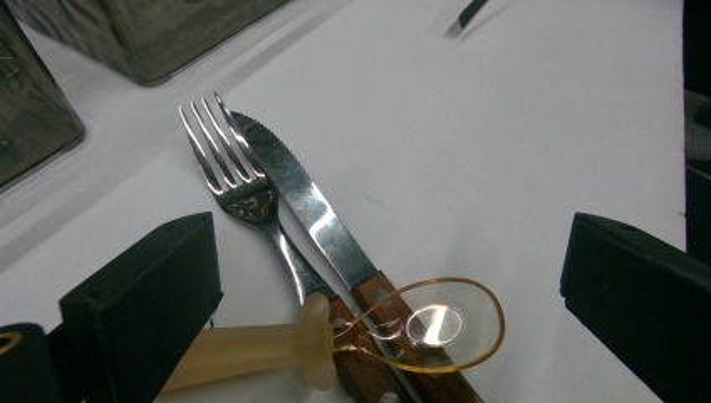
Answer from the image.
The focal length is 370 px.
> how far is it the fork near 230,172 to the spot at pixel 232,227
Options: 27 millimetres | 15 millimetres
27 millimetres
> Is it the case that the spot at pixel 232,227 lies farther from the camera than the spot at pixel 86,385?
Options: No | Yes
Yes
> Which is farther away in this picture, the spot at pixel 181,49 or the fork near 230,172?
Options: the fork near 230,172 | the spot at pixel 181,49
the spot at pixel 181,49
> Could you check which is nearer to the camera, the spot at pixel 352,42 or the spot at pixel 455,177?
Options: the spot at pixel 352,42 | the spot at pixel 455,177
the spot at pixel 455,177
